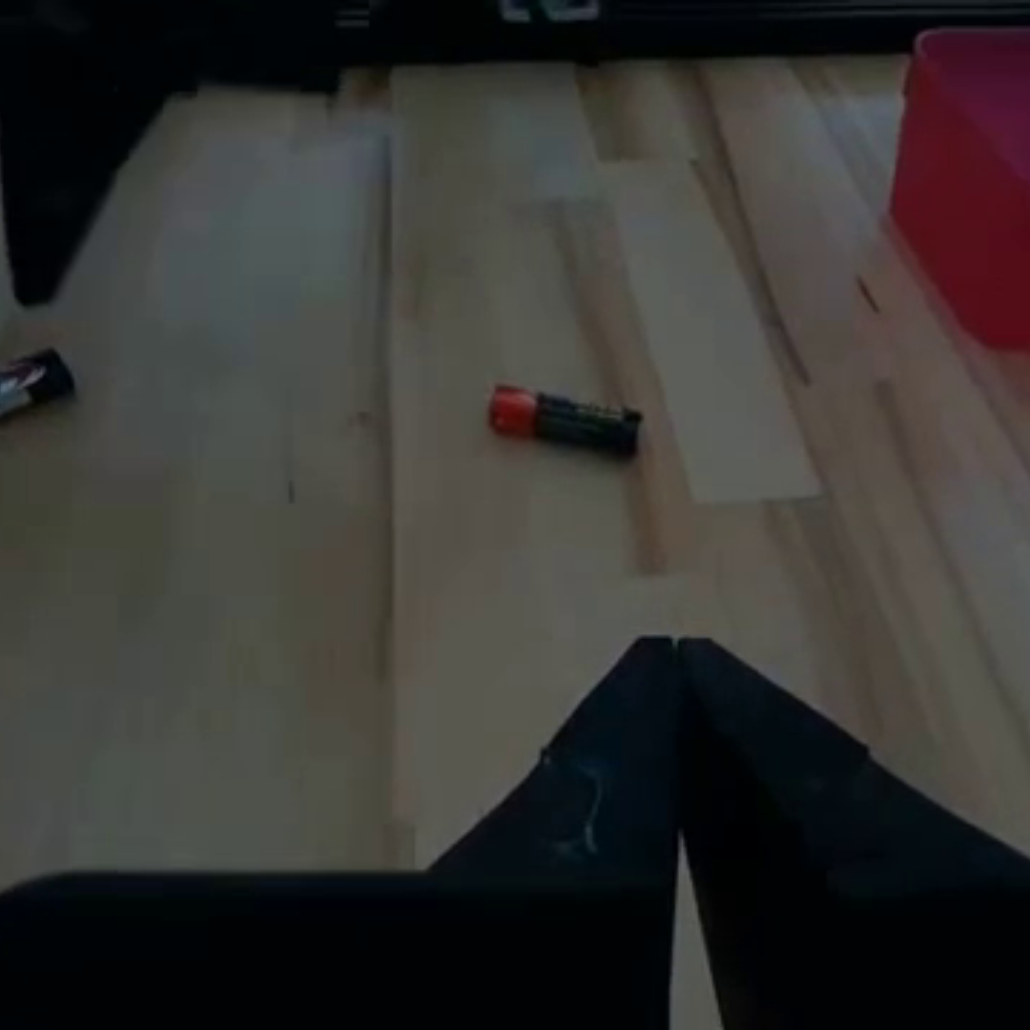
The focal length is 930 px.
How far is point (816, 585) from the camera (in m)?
0.27
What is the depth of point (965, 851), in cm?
5.9
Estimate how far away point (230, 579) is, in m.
0.26
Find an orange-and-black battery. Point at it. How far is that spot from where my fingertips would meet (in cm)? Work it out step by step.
Where the fingertips would meet: pixel (674, 676), depth ≈ 10.9 cm
Orange-and-black battery: pixel (567, 419), depth ≈ 29.6 cm
Forward = object depth - fingertip depth = 29.6 - 10.9 = 18.7 cm
Right of the fingertips ≈ -1.6 cm
Down from the fingertips ≈ -5.0 cm
Distance = √(forward² + right² + down²) = √(18.7² + (-1.6)² + (-5.0)²) = 19.4 cm
